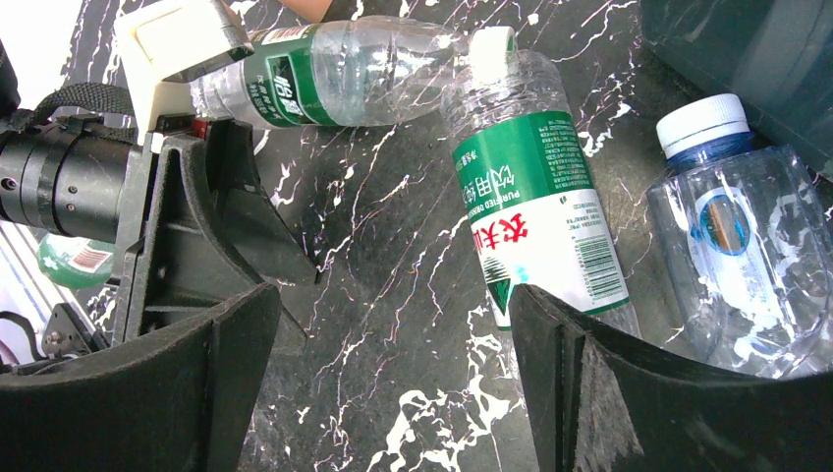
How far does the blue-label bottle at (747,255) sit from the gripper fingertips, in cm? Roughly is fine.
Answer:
approximately 16cm
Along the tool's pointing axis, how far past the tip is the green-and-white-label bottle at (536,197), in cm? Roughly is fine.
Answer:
approximately 5cm
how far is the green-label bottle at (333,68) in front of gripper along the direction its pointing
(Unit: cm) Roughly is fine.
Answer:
approximately 15cm
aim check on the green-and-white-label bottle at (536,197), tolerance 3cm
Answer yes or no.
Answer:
no
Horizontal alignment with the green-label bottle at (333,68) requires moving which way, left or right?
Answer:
left
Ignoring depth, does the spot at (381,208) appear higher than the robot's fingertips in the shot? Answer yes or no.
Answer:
yes
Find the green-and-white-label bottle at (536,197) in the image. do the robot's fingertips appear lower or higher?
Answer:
lower
